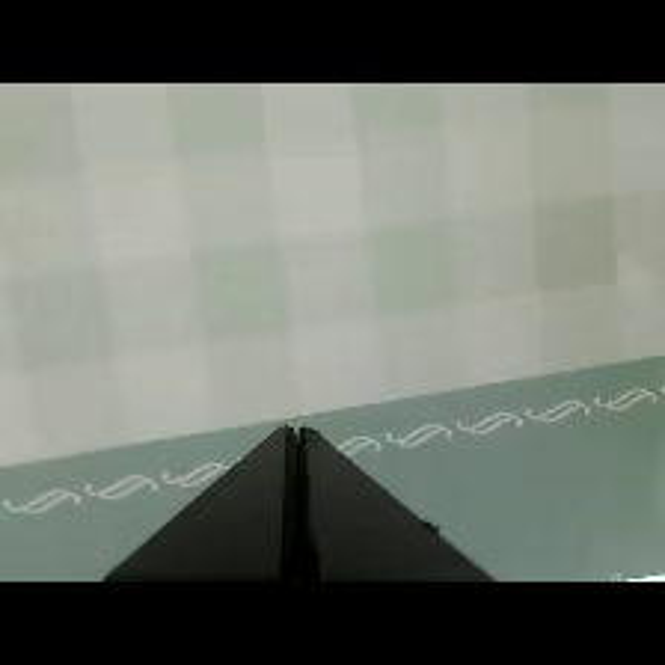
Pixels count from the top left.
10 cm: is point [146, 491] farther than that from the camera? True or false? true
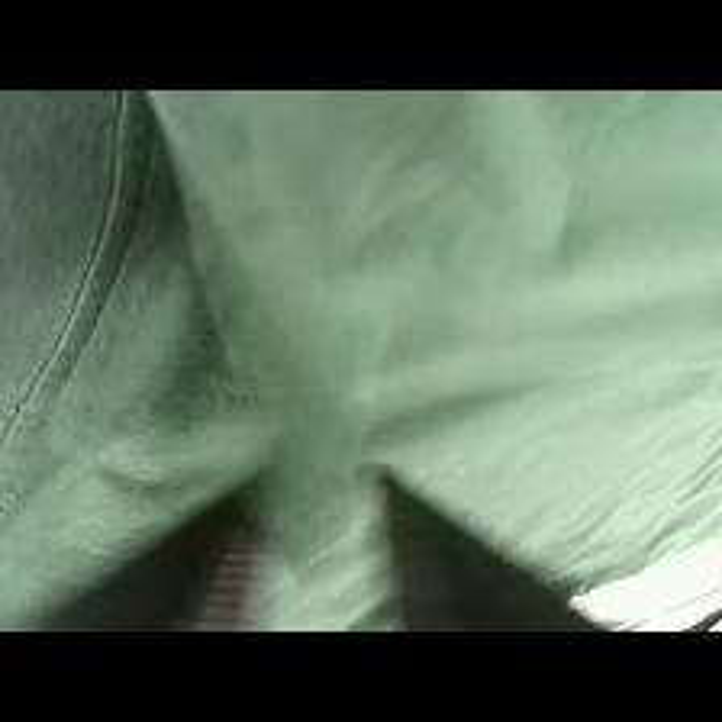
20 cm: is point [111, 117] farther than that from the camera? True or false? false
